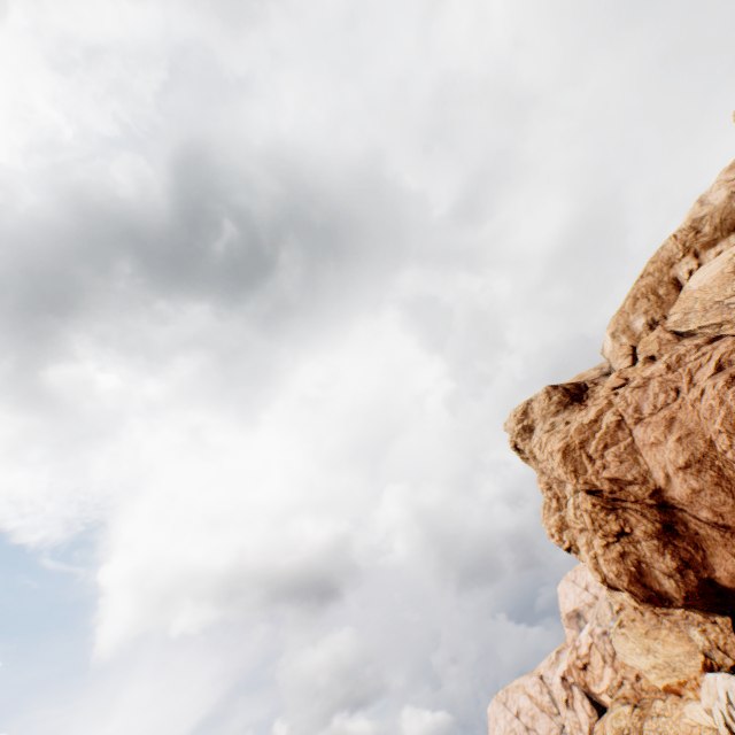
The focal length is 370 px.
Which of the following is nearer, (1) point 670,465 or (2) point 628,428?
(1) point 670,465

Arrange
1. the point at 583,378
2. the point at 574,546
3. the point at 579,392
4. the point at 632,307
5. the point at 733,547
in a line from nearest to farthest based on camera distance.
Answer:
the point at 733,547 < the point at 574,546 < the point at 632,307 < the point at 579,392 < the point at 583,378

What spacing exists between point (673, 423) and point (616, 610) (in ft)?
218

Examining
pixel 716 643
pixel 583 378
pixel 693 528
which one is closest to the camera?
pixel 693 528

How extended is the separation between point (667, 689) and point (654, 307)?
6707cm

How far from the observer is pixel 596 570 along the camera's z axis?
25234 mm

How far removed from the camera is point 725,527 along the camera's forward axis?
1892 centimetres

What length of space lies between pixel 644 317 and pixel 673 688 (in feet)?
216

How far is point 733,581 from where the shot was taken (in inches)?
755

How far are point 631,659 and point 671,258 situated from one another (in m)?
71.8

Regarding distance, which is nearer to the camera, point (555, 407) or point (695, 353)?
point (695, 353)

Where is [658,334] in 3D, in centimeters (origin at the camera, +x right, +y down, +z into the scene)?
(2362, -266, 2981)

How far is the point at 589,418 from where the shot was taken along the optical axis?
2541 centimetres

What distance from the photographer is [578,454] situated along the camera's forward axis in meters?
25.0

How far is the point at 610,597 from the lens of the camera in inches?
2579

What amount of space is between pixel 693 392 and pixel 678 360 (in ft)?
7.56

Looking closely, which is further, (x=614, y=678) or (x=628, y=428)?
(x=614, y=678)

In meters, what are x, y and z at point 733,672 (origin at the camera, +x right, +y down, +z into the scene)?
(50.92, 42.44, 51.16)

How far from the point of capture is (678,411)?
20812 millimetres

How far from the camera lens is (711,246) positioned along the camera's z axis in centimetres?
2870

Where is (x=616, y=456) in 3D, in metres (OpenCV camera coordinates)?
(15.62, 5.59, 23.09)

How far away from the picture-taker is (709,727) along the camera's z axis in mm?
52875

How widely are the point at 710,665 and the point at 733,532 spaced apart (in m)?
57.2
